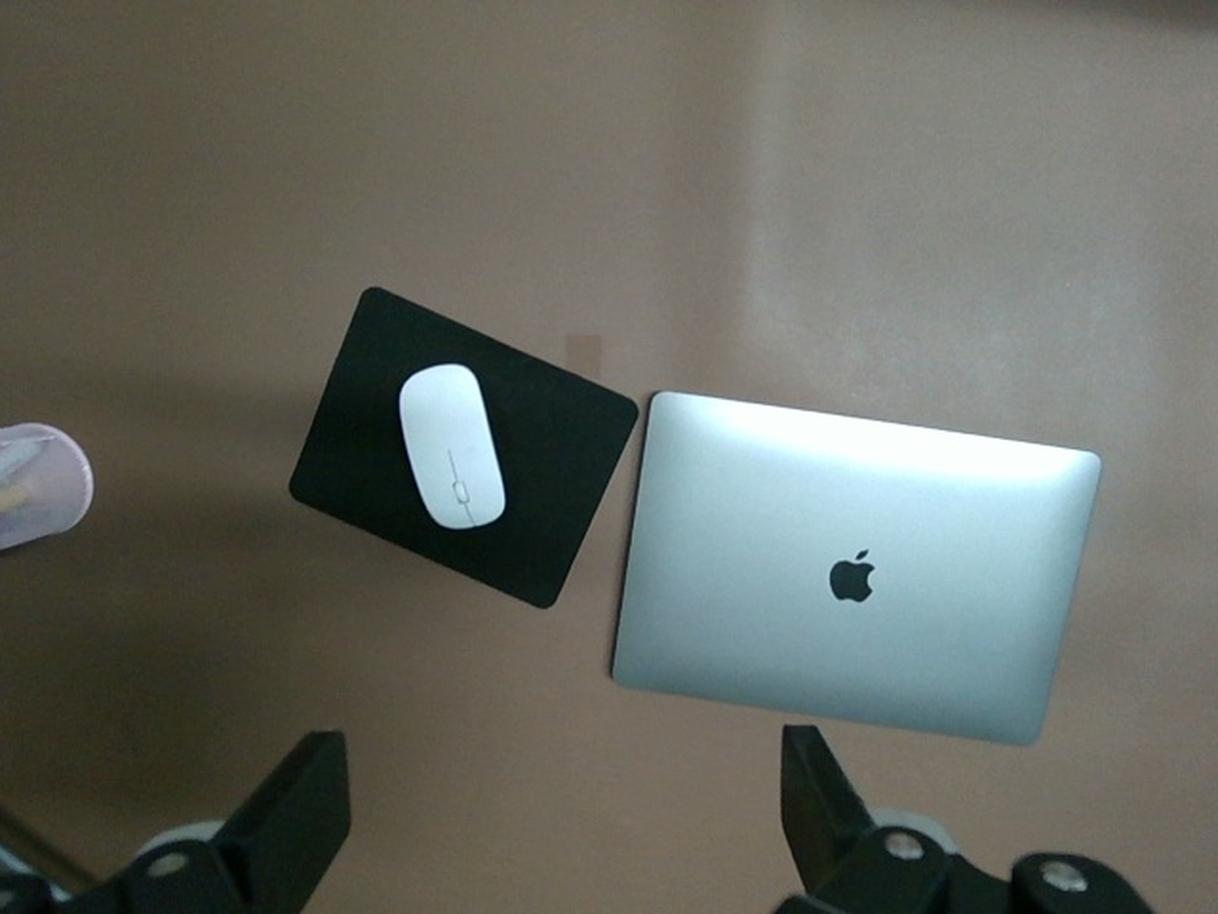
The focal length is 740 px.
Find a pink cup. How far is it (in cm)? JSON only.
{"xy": [40, 484], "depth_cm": 50.1}
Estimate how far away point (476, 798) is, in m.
0.549
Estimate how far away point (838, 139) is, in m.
0.475
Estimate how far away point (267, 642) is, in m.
0.541
